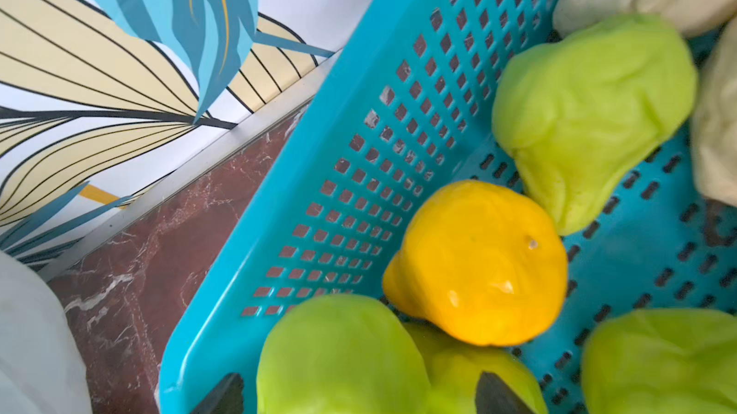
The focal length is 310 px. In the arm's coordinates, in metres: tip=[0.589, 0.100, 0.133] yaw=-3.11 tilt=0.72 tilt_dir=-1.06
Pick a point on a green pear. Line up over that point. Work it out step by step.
Green pear: pixel (339, 394)
Spot straight below the gripper: (369, 380)
Error right in the image: about -0.008 m
Error up in the image: about -0.003 m
Image right, in the arm's axes = (cos(yaw), sin(yaw)) = (cos(-3.11), sin(-3.11)) = (-1.000, -0.032)
Image up, in the arm's axes = (-sin(yaw), cos(yaw)) = (0.032, -1.000)
Move = error right * image right + error up * image up = -0.008 * (-1.000, -0.032) + (-0.003) * (0.032, -1.000) = (0.008, 0.003) m
Goal = tip + move = (0.589, 0.100) + (0.008, 0.003) = (0.597, 0.103) m
Distance to move = sqrt(0.008^2 + 0.003^2) = 0.009 m
Lined up before the move (within 0.02 m)? 0.009 < 0.02, so yes
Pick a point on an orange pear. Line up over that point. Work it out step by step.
Orange pear: pixel (478, 265)
Spot straight below the gripper: (369, 380)
Error right in the image: about 0.034 m
Error up in the image: about 0.036 m
Image right, in the arm's axes = (cos(yaw), sin(yaw)) = (cos(-3.11), sin(-3.11)) = (-1.000, -0.032)
Image up, in the arm's axes = (-sin(yaw), cos(yaw)) = (0.032, -1.000)
Move = error right * image right + error up * image up = 0.034 * (-1.000, -0.032) + 0.036 * (0.032, -1.000) = (-0.033, -0.037) m
Goal = tip + move = (0.589, 0.100) + (-0.033, -0.037) = (0.556, 0.063) m
Distance to move = sqrt((-0.033)^2 + (-0.037)^2) = 0.050 m
Lined up before the move (within 0.02 m)? 0.050 >= 0.02, so no
